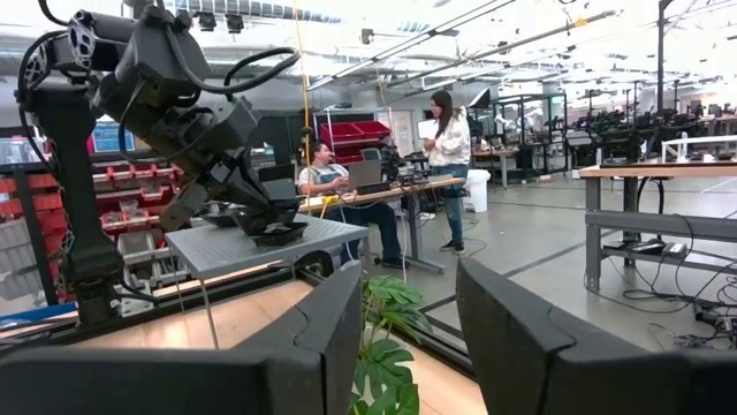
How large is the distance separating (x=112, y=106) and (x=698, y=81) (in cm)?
598.8

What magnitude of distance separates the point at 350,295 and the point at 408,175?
2914 mm

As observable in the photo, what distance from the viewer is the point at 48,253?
1853mm

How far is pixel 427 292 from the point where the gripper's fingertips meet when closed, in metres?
2.72

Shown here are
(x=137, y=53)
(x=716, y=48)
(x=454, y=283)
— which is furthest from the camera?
(x=716, y=48)

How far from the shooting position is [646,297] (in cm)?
225.8

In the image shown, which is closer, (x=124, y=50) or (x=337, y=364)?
(x=337, y=364)

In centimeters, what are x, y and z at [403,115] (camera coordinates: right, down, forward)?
(46.7, -123.1, 491.2)

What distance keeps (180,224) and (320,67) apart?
4.72 meters

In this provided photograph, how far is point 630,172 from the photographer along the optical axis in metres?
2.04

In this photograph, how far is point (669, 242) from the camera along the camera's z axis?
2.42 m

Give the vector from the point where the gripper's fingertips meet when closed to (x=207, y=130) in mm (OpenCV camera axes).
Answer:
(-174, -99, 272)

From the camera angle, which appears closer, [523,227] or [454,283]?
[454,283]

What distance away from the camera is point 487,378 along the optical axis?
3.25 inches

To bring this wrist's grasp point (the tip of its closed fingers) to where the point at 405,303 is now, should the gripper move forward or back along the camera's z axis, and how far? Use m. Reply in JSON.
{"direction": "forward", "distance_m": 0.253}

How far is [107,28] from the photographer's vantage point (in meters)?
0.36

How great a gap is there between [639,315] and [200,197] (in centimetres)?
247.4

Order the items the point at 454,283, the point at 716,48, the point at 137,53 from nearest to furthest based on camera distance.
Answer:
the point at 137,53 < the point at 454,283 < the point at 716,48

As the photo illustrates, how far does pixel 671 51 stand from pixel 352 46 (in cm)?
374.9

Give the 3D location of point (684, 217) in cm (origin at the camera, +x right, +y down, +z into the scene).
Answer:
(168.5, 3.9, 197.1)

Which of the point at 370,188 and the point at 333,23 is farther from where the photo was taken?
the point at 333,23

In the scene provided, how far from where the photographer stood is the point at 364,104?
5041 mm

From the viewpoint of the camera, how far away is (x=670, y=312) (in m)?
2.05

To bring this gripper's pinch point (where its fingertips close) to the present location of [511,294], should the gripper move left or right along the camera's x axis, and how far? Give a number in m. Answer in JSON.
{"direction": "right", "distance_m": 0.020}

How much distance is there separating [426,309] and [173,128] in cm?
228.3

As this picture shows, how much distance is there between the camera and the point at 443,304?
8.163 feet

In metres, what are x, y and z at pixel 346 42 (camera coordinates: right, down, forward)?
(-0.260, -1.981, 4.411)
